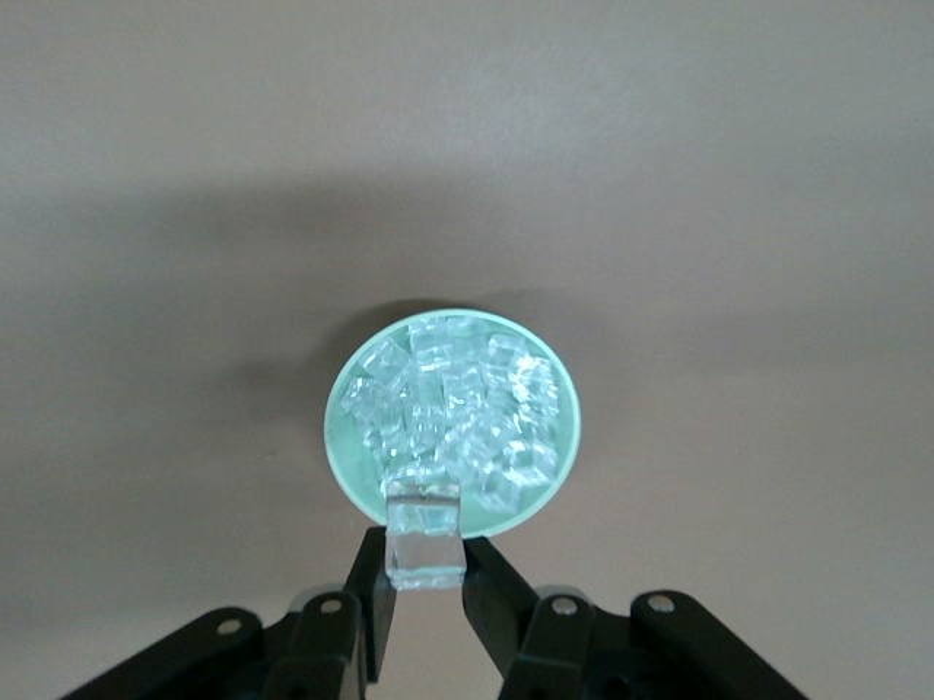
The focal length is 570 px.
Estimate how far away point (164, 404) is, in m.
0.34
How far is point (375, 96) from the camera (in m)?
0.29
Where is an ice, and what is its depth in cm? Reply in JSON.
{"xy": [423, 509], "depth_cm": 15.5}
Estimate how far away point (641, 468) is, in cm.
37.5
